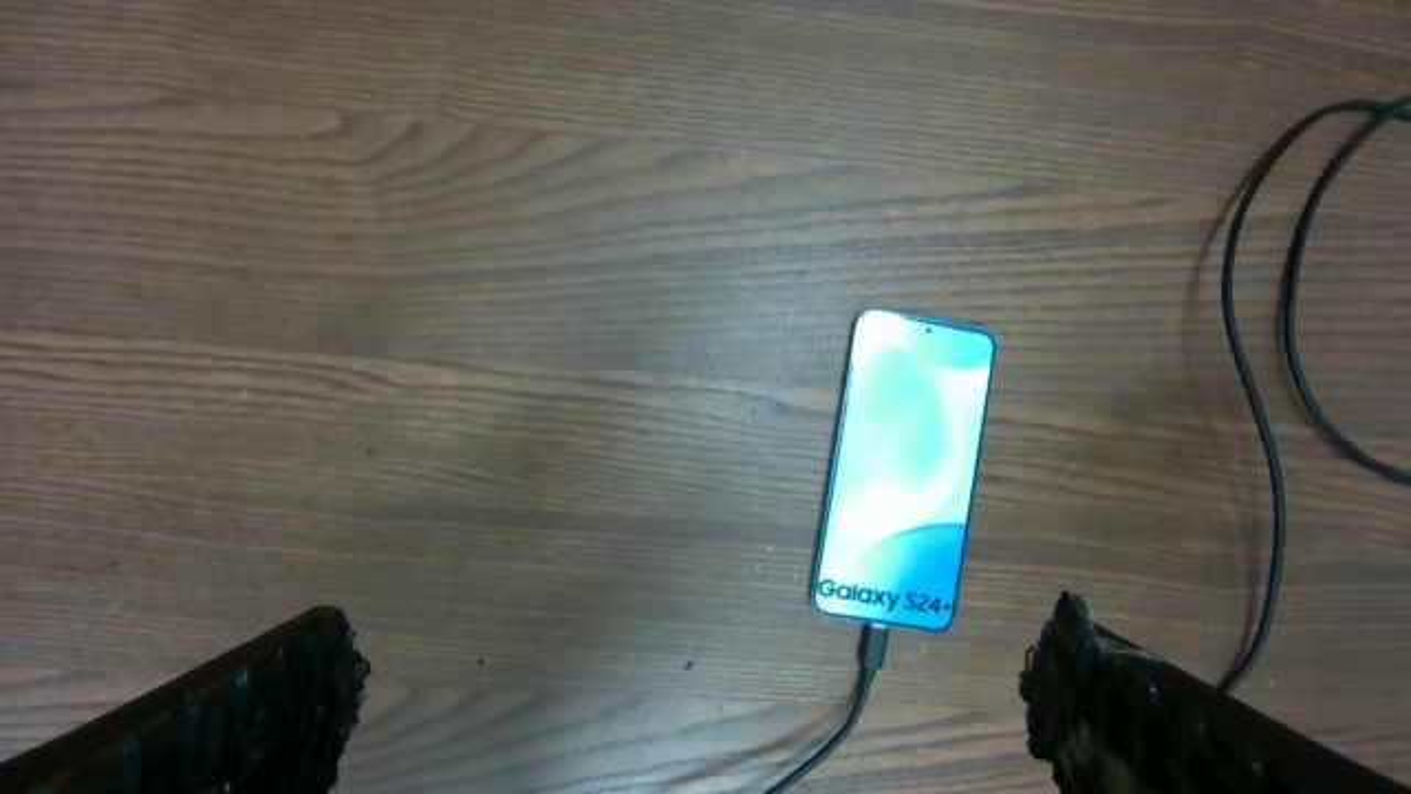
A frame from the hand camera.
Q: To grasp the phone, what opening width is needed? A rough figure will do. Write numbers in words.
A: Eight centimetres.
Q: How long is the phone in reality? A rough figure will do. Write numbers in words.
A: Sixteen centimetres.
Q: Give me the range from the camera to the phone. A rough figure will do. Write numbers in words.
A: Thirty-seven centimetres.
